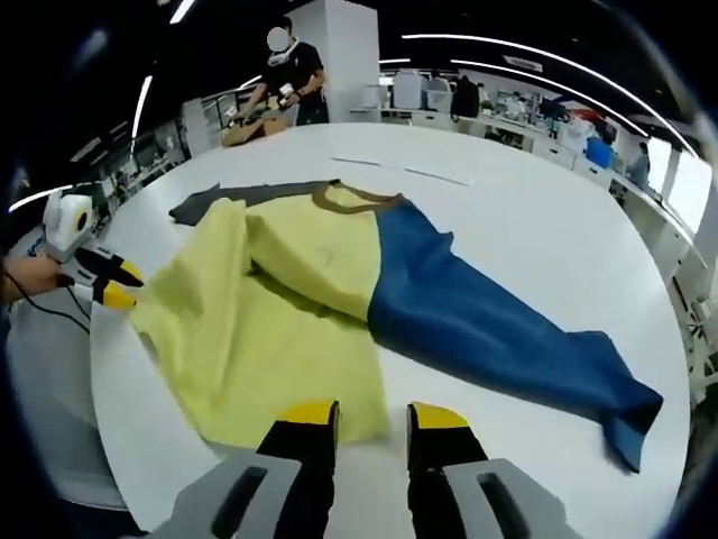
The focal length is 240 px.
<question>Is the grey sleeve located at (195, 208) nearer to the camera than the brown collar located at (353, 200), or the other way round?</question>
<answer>The brown collar</answer>
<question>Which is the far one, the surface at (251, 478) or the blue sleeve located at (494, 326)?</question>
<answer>The blue sleeve located at (494, 326)</answer>
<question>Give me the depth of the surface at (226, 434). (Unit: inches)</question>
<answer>4.0 inches</answer>
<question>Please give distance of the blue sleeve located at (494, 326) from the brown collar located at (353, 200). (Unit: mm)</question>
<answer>226 millimetres</answer>
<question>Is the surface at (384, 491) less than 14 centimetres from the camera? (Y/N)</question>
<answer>Y</answer>
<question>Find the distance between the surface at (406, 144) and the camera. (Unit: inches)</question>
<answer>20.8 inches</answer>
